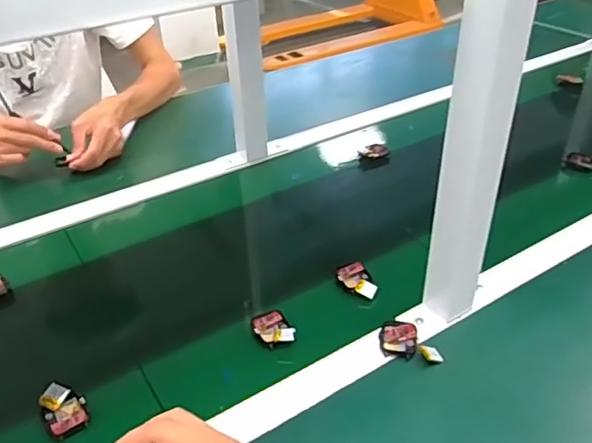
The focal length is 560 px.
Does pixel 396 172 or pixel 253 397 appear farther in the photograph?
pixel 396 172

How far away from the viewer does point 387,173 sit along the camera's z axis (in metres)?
0.88

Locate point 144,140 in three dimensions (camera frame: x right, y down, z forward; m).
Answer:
(-0.284, -0.152, 1.053)

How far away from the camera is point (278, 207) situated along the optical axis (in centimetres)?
96.3

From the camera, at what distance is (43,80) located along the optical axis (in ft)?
3.34

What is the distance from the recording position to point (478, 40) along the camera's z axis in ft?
1.46

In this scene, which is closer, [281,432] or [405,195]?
[281,432]

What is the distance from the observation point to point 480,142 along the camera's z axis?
483 millimetres

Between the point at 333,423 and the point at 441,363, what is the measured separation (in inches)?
5.06

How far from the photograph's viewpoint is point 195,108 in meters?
1.07

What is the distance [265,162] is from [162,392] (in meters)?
0.48

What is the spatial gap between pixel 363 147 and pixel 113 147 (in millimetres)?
394

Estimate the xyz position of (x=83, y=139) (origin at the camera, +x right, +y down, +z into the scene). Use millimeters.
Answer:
(-329, -127, 870)

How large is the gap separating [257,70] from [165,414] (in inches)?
21.41

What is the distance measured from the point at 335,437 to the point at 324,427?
0.01 m

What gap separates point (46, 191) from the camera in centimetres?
88.8

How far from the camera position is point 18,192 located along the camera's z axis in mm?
880

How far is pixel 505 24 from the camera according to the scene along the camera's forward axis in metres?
0.42

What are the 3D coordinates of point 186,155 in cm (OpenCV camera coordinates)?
(-20.6, -12.3, 105.3)

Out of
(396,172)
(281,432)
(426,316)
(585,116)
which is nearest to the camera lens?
(281,432)

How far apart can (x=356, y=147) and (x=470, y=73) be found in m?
0.45

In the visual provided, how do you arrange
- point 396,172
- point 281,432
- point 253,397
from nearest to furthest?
point 281,432
point 253,397
point 396,172

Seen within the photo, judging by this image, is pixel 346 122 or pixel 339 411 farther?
pixel 346 122
